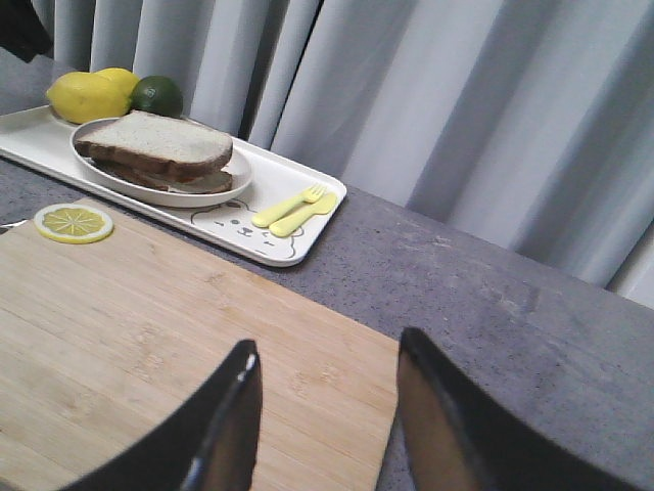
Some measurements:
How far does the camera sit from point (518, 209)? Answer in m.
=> 0.710 meters
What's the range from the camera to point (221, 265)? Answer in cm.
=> 43.7 centimeters
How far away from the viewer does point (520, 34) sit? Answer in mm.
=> 640 millimeters
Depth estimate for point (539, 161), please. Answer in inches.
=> 26.7 inches
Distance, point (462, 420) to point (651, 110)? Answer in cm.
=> 70.3 centimeters
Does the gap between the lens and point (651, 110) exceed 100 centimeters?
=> No
